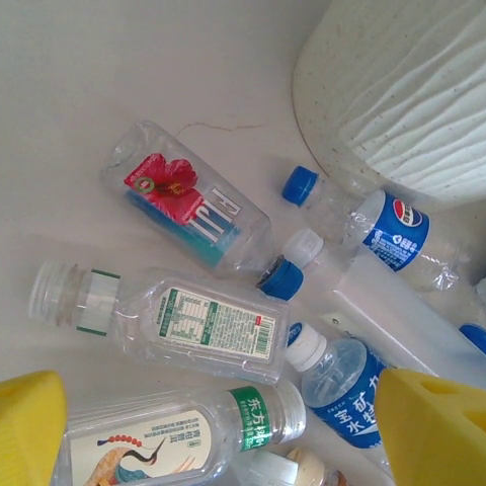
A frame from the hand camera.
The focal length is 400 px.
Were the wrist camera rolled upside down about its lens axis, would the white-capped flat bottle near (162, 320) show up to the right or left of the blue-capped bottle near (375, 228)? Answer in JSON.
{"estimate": "right"}
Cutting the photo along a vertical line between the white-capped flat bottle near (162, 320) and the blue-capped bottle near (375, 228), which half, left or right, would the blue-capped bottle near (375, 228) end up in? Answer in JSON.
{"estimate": "right"}
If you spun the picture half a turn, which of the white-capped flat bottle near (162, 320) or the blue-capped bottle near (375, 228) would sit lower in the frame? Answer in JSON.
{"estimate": "the blue-capped bottle"}
